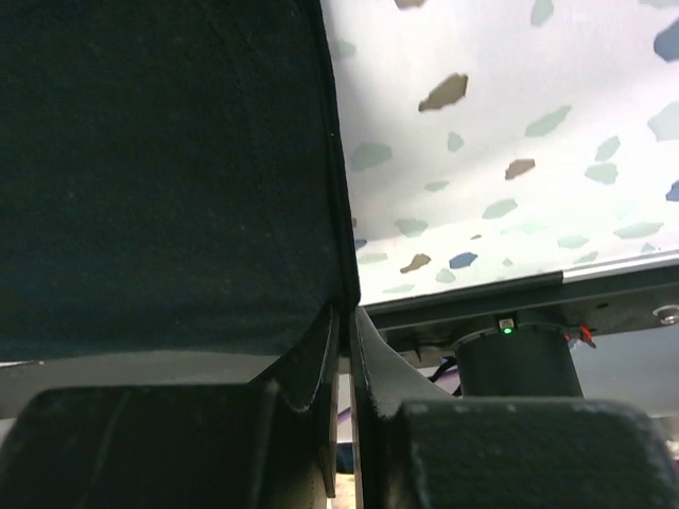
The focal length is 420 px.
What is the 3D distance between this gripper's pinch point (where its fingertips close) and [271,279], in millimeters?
36

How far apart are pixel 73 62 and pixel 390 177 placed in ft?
0.31

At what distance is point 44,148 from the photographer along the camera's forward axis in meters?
0.12

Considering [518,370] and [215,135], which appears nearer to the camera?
[215,135]

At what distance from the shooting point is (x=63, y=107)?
0.368 feet

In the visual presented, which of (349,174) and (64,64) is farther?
(349,174)

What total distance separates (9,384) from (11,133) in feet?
1.11

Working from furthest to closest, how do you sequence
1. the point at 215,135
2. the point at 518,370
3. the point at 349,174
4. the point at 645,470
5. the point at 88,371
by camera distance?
1. the point at 88,371
2. the point at 518,370
3. the point at 349,174
4. the point at 215,135
5. the point at 645,470

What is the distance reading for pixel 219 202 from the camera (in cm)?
14.1

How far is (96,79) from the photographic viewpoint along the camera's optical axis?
0.11m

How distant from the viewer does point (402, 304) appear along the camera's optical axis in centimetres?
24.1

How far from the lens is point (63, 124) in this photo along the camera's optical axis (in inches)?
4.58

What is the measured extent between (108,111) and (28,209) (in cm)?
5.7

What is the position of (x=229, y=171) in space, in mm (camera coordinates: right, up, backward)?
(-37, 28, -132)

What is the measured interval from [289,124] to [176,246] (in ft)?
0.23

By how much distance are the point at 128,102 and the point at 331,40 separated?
0.06 metres

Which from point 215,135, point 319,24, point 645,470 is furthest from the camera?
point 215,135

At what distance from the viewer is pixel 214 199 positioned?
0.461 ft

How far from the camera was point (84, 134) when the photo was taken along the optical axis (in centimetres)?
12.0

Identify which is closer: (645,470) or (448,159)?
(645,470)

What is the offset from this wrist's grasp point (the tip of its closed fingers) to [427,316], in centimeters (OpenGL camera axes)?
(4.7, -1.4, -9.1)

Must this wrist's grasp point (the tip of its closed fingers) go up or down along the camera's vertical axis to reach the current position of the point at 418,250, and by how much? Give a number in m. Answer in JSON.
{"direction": "up", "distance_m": 0.023}

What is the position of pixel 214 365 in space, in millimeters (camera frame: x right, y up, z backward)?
(-101, -79, -314)

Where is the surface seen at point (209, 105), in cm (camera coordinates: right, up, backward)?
(-3.8, 4.3, -11.4)

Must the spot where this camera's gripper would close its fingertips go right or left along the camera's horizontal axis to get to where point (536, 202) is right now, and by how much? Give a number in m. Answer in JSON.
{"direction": "right", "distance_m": 0.074}

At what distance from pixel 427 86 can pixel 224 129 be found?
59 mm

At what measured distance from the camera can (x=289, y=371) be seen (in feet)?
0.28
